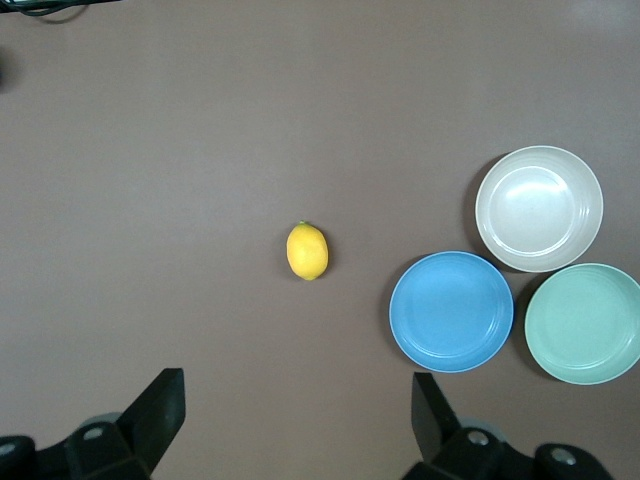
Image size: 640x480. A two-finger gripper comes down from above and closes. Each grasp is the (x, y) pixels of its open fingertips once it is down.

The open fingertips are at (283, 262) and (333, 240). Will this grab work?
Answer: Yes

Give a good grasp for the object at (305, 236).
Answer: [[282, 251], [333, 251]]

